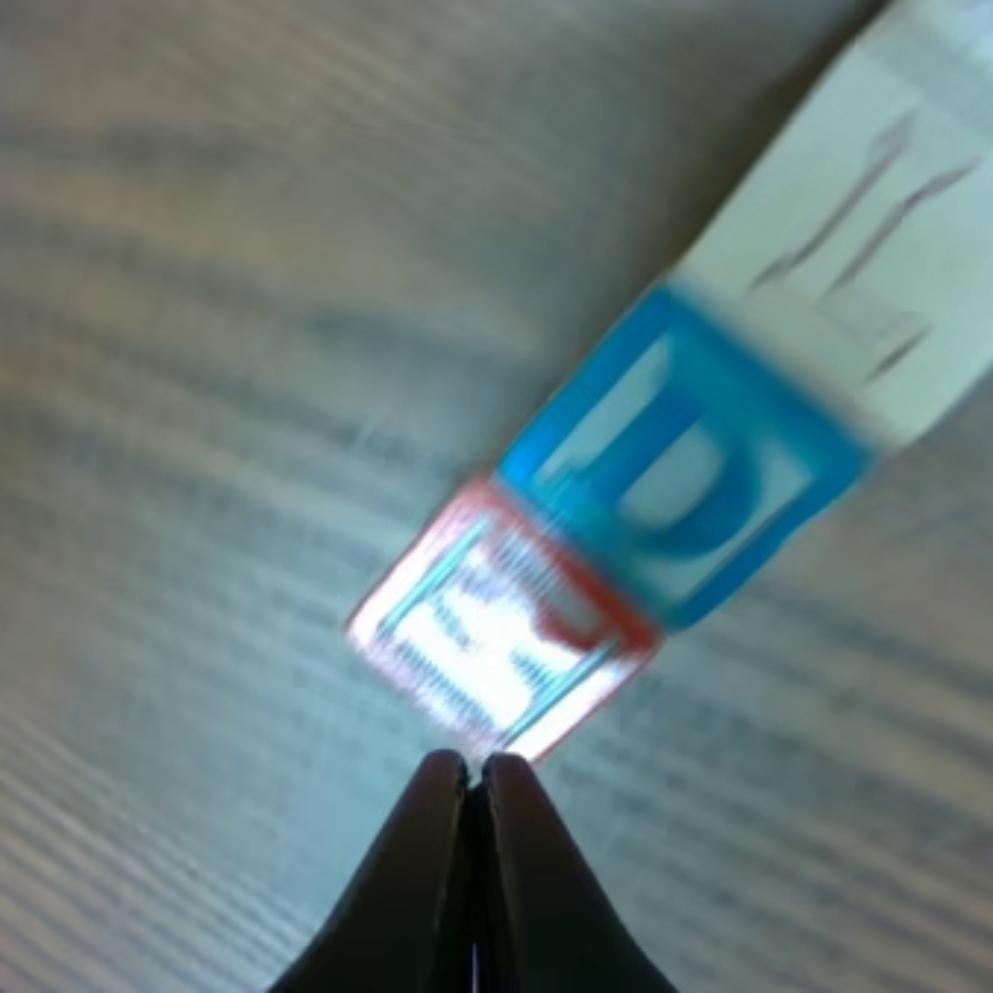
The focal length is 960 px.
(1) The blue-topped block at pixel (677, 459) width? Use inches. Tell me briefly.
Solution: The blue-topped block at pixel (677, 459) measures 1.1 inches across.
